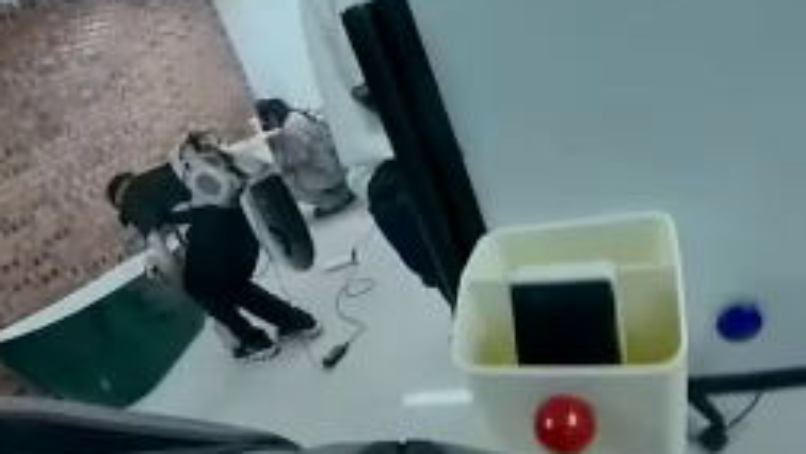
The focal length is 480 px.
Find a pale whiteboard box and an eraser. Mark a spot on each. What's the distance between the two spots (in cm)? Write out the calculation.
Pale whiteboard box: pixel (641, 407), depth ~ 20.8 cm
Eraser: pixel (567, 318), depth ~ 23.0 cm
Offset across the image ~ 5.2 cm
Depth offset = 23.0 - 20.8 = 2.2 cm
Straight-line distance = sqrt(offset across the image**2 + depth offset**2) = sqrt(5.2**2 + 2.2**2) = 5.6 cm
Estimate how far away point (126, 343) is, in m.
2.234
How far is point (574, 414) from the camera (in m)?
0.217
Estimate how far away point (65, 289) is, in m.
2.544
